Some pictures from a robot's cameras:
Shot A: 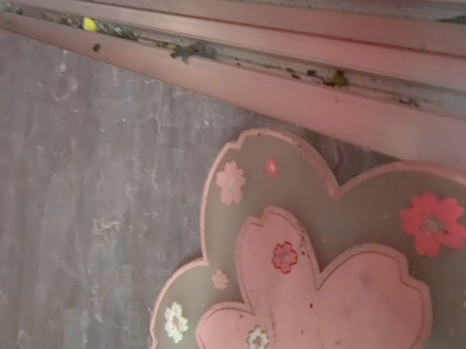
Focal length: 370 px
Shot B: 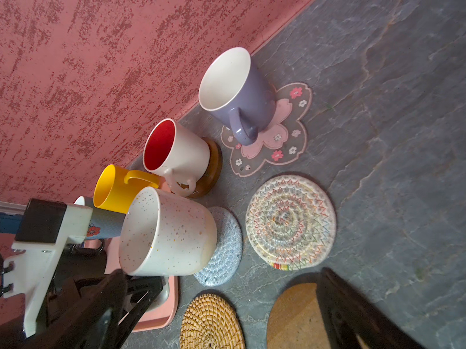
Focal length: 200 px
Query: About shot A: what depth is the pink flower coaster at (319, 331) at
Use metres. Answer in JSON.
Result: {"answer_m": 0.118}
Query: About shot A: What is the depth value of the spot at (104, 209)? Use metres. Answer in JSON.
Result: {"answer_m": 0.224}
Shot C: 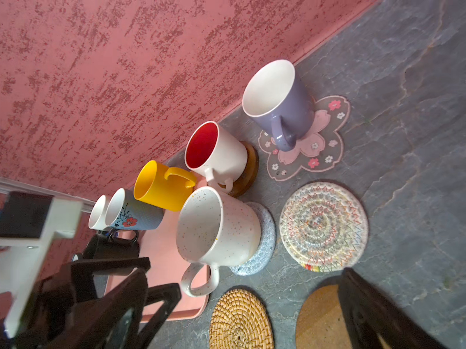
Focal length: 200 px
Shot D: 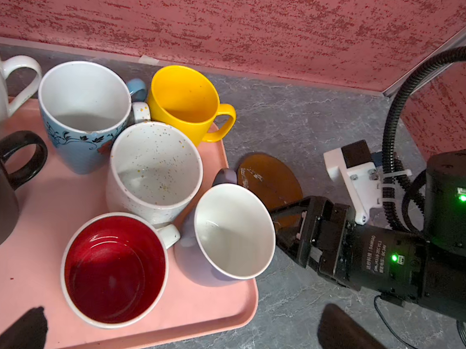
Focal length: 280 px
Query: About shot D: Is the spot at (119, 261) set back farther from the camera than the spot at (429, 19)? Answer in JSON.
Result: {"answer": false}
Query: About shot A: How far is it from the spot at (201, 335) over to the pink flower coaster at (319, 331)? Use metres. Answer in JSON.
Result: {"answer_m": 0.058}
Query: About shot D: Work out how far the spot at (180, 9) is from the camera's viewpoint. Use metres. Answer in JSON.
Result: {"answer_m": 0.405}
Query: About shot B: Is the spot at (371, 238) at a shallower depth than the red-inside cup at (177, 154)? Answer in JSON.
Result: {"answer": true}
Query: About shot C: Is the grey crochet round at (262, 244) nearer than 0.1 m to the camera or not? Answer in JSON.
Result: {"answer": false}
